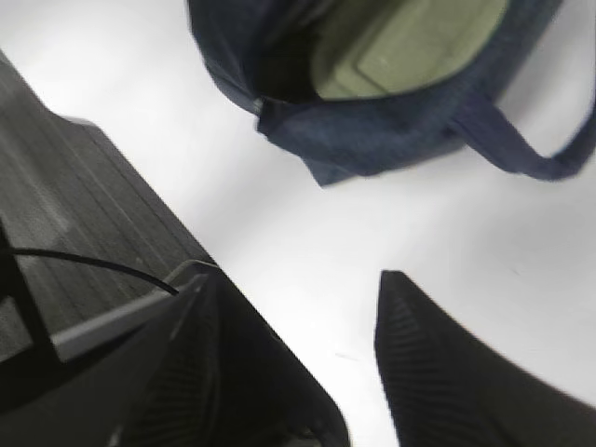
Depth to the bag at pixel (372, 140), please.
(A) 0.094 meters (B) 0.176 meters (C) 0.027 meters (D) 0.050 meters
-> (B) 0.176 meters
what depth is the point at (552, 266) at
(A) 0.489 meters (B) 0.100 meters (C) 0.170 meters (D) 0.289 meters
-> (D) 0.289 meters
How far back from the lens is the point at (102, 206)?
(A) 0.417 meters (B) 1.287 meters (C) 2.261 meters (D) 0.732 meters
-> (B) 1.287 meters
